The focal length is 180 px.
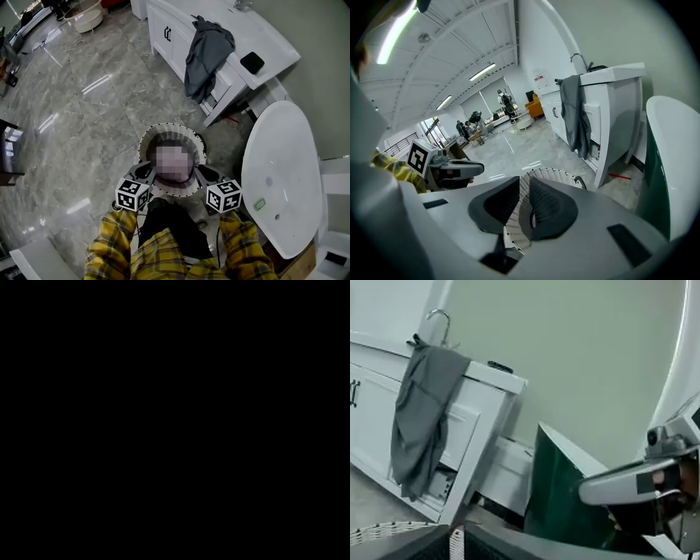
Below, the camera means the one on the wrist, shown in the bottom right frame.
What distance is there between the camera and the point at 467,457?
0.590 metres

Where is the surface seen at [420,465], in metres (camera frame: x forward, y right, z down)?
(0.552, -0.350, 0.160)

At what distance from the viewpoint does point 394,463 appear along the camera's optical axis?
498mm

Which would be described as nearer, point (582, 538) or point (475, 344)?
point (582, 538)

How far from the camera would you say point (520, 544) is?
0.273 feet

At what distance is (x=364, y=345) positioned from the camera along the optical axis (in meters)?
0.537

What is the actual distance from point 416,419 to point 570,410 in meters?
0.905

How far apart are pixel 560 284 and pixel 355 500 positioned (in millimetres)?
1710

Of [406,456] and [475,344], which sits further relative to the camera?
[475,344]

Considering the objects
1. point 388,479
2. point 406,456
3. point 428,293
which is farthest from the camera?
point 428,293

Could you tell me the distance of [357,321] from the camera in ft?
3.307

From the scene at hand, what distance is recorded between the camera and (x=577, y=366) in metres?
1.141

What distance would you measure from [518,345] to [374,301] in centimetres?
117.6

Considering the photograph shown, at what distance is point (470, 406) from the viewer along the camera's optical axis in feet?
1.855

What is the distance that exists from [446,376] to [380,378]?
12.59 inches

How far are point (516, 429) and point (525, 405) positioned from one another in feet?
0.515

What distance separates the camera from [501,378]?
1.797 ft

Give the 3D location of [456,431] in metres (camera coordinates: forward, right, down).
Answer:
(0.575, -0.221, 0.037)

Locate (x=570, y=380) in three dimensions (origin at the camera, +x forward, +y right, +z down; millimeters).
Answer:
(1153, 274, -235)

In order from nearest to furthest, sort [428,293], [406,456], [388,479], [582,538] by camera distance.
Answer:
[582,538]
[406,456]
[388,479]
[428,293]

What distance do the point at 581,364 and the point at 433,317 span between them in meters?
0.944

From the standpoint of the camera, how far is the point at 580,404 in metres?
1.169

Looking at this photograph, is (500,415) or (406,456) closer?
(406,456)
